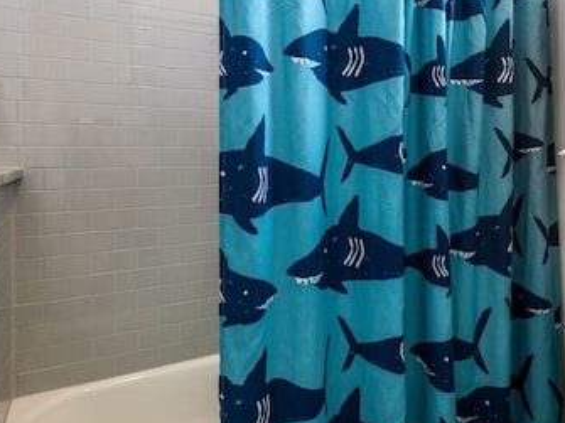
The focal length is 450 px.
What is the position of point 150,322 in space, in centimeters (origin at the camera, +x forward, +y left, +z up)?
(185, 50, -42)

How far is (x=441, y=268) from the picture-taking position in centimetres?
108

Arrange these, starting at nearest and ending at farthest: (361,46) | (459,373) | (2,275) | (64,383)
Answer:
(361,46) → (459,373) → (2,275) → (64,383)

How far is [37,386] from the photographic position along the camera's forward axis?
5.54ft

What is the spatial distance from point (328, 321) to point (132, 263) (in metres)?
0.98

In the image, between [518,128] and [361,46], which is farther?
[518,128]

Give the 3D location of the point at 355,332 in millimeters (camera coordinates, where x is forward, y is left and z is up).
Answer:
(1051, -165, -264)

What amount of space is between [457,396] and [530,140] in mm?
721

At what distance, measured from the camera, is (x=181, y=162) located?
1.82 meters

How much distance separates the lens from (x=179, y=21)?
172cm

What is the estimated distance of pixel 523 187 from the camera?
1272mm

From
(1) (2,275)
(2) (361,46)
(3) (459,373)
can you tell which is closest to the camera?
(2) (361,46)

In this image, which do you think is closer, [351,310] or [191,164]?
[351,310]

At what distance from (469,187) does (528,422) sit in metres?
0.70

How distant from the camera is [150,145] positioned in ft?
5.76

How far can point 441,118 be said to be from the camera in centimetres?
104

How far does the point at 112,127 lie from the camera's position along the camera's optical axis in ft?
5.52

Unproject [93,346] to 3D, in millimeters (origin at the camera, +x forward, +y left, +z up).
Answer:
(1760, 682, -476)

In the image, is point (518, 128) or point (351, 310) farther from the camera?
point (518, 128)

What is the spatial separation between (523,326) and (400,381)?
0.53 metres

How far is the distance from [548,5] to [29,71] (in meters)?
1.68

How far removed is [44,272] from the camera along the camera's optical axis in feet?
5.41

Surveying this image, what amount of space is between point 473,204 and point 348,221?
1.23 feet
